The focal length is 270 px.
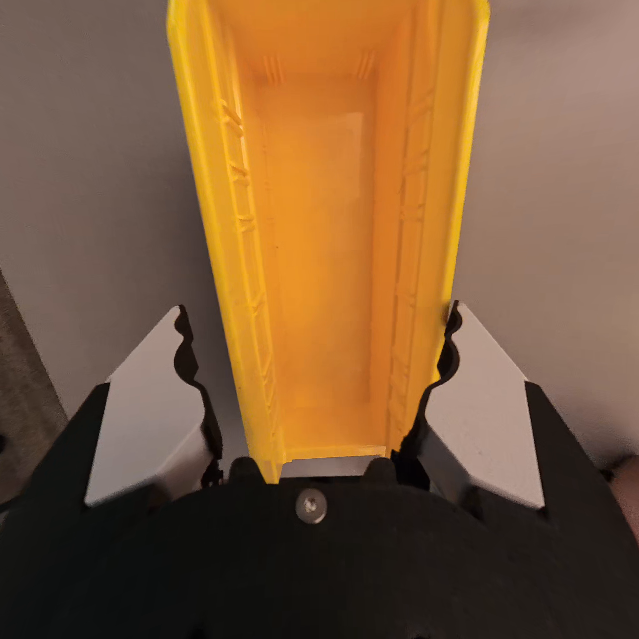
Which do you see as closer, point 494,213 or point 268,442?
point 268,442

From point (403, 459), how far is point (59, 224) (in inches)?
15.32

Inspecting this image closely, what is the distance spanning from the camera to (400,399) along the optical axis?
0.607ft

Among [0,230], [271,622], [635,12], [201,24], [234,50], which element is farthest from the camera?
[0,230]

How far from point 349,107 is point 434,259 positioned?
123mm

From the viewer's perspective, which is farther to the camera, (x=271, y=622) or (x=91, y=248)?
(x=91, y=248)

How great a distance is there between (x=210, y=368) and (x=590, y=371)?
49.7 centimetres

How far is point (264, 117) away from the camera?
175mm

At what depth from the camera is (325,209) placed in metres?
0.198

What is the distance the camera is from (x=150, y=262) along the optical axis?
290 mm

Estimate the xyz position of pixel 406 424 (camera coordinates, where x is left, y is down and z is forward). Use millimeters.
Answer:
(-58, 70, 180)

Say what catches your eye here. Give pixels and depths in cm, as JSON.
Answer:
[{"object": "yellow nested bins", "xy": [321, 242], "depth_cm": 20.6}]

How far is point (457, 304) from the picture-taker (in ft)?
0.406

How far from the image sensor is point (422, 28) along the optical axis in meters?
0.121

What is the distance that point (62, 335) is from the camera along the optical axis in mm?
319

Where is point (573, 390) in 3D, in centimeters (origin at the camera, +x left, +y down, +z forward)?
(-34.6, 9.7, 36.5)

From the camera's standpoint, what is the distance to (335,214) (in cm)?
20.0

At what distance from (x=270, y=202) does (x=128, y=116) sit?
0.178 m
